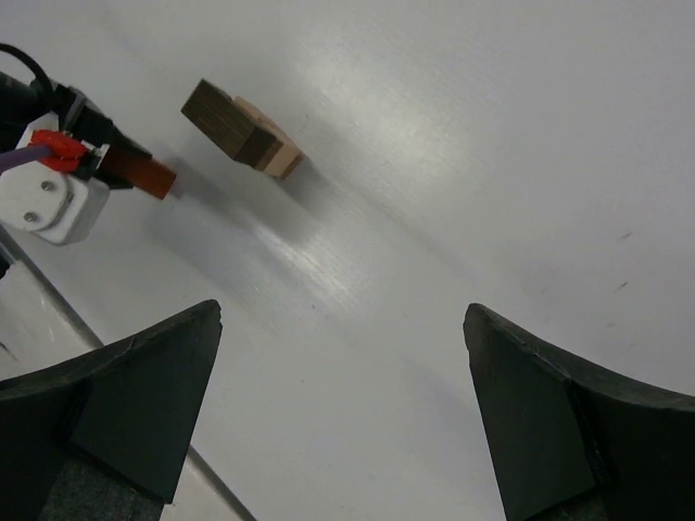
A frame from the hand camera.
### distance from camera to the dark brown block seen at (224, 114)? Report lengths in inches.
roughly 11.8 in

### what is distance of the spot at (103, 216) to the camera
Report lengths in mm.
roughly 447 mm

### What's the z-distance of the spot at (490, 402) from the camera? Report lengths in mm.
roughly 120 mm

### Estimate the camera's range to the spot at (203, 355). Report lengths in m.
roughly 0.134 m

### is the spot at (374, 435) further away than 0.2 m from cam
yes

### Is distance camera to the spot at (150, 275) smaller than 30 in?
yes

